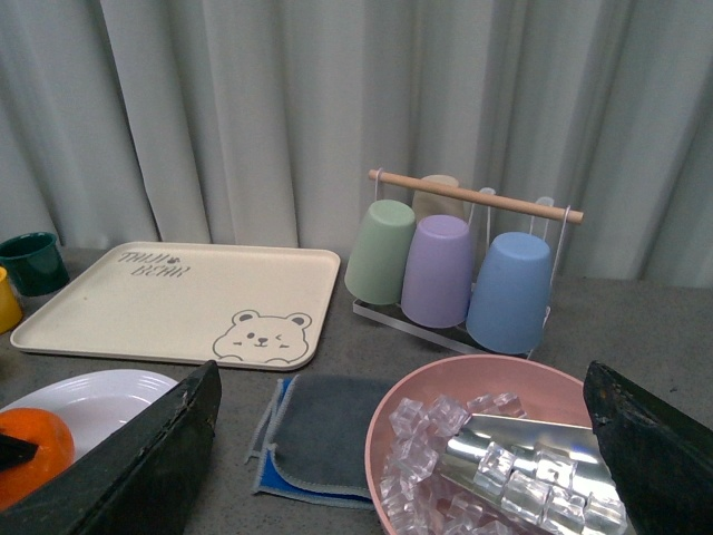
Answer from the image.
Up/down to aim the jaws at the plate at pixel (97, 401) (camera frame) = down
gap fingertips the orange (m) = 0.382
fingertip advance needed to reach the plate at pixel (97, 401) (m) = 0.235
